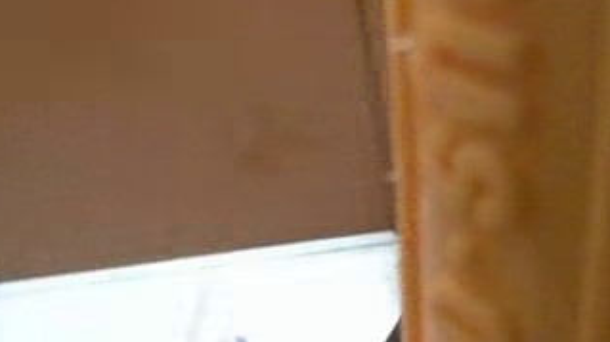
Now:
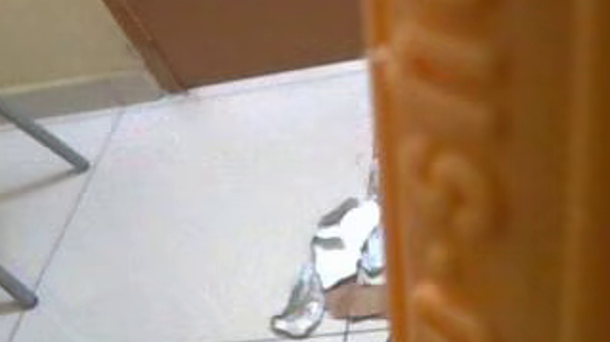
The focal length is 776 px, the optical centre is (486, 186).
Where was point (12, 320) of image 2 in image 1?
out of view
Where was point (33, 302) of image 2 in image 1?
out of view
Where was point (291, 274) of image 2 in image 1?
out of view
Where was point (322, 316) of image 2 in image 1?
out of view
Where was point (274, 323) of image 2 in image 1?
out of view
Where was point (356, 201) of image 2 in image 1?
out of view
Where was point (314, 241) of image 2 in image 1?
out of view
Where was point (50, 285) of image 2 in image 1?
out of view
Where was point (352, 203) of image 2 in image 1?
out of view
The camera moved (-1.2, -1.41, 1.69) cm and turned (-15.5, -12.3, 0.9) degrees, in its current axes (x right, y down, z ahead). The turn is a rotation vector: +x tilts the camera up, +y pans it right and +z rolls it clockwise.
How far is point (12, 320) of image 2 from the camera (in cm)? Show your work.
In image 1: out of view, so can't triangulate
Depth by eye ≈ 117.3 cm
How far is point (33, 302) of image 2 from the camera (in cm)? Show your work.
In image 1: out of view, so can't triangulate
Depth by eye ≈ 118.1 cm
